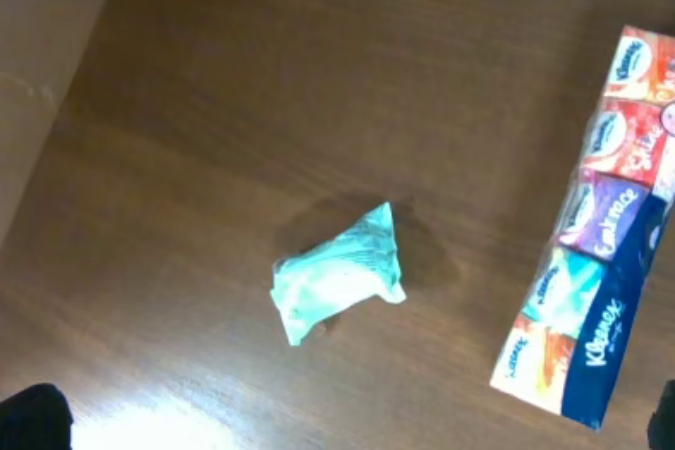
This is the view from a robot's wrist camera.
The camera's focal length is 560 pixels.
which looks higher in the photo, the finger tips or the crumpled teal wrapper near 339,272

the crumpled teal wrapper near 339,272

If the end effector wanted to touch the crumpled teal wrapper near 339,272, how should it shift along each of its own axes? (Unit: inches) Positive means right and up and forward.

[-1.3, -6.1, 11.8]

